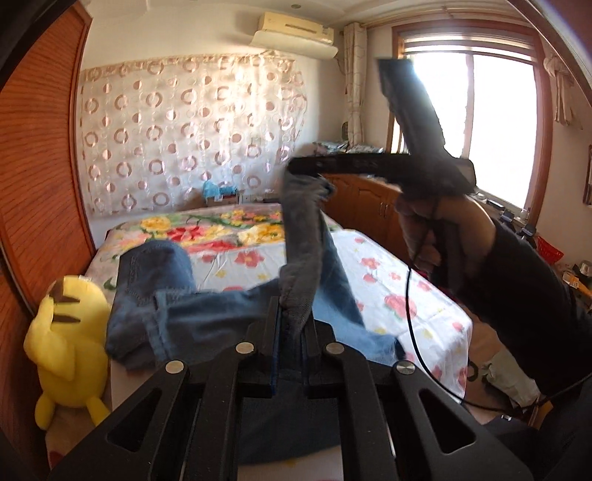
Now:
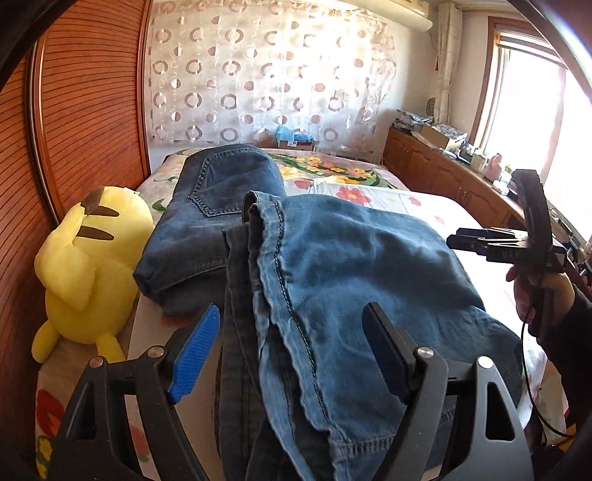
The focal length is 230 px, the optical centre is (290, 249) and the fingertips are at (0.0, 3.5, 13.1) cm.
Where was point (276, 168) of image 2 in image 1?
[181, 255]
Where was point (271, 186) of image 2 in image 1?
[176, 275]
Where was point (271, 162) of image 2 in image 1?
[177, 252]
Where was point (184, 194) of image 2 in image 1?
[123, 288]
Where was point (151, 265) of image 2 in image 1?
[112, 343]
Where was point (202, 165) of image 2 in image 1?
[131, 263]
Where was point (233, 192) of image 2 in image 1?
[153, 284]
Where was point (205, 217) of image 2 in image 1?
[138, 306]
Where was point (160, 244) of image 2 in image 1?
[114, 329]
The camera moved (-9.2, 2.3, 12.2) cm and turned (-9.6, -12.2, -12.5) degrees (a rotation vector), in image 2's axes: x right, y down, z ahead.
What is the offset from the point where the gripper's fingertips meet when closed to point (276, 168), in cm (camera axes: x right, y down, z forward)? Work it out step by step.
Match in image 1: (181, 255)
Lens distortion: too large to triangulate
Depth ≈ 31.8 cm
Right of the camera ≈ -2.1 cm
Down from the camera ≈ -11.8 cm
From the fingertips = (right, down, depth) − fingertips = (-2.1, -11.8, 31.8) − (0.0, 3.5, 13.1) = (-2.1, -15.3, 18.7) cm
Between the fingers? no
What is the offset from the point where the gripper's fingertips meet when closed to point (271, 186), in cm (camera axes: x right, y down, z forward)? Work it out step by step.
Match in image 1: (176, 275)
Lens distortion: too large to triangulate
Depth ≈ 26.9 cm
Right of the camera ≈ -2.3 cm
Down from the camera ≈ -7.6 cm
From the fingertips = (right, down, depth) − fingertips = (-2.3, -7.6, 26.9) − (0.0, 3.5, 13.1) = (-2.3, -11.1, 13.8) cm
Between the fingers? no
